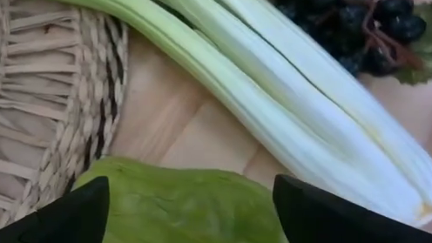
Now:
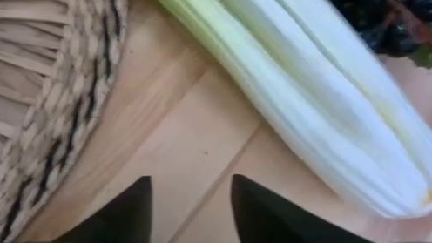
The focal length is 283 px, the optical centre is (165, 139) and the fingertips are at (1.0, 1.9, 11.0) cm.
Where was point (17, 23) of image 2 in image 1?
[31, 75]
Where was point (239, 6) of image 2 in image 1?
[231, 49]
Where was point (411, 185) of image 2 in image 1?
[405, 199]
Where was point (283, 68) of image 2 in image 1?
[276, 100]
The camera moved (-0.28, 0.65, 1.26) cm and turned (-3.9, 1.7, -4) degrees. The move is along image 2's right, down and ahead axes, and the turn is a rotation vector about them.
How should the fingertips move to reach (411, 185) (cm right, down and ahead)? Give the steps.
Match in image 1: (405, 199)
Lens distortion: small
With the camera's turn undone = (405, 199) rotated by (3.9, -1.7, 4) degrees = (384, 194)
Disparity in x = 384 - 411 = -27 px
Pixels from centre = 384 - 165 = 219 px
Depth = (focal length × move right - pixels from centre × move ahead) / disparity = (283 × (-0.28) - 219 × 1.26) / (-27) = (-79.24 - 275.94) / (-27) = -355.18 / (-27) = 13.2 cm
Right of the camera ≈ 11.7 cm
Down from the camera ≈ 2.1 cm
From the fingertips = (right, down, depth) - fingertips = (11.7, 2.1, 13.2) - (1.0, 1.9, 11.0) = (10.7, 0.2, 2.2) cm
Between the fingers? no
